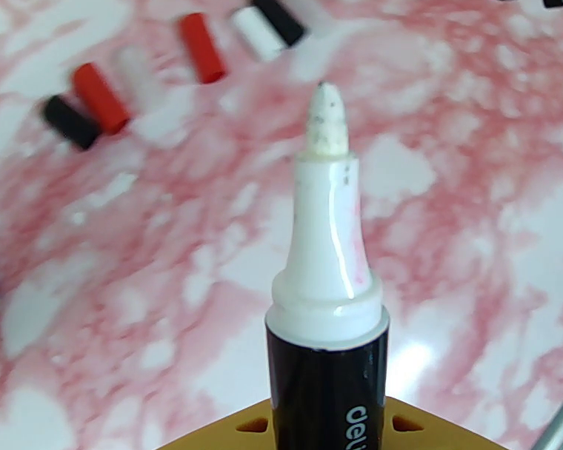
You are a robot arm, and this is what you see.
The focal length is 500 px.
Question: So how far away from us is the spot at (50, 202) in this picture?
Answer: approximately 228 mm

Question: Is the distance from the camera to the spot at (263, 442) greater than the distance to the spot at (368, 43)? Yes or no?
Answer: no

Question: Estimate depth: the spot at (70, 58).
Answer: approximately 242 mm

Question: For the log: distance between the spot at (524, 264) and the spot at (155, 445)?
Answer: approximately 243 mm

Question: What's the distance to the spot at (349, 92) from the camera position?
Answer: approximately 281 mm

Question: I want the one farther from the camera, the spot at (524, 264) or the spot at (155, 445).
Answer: the spot at (524, 264)

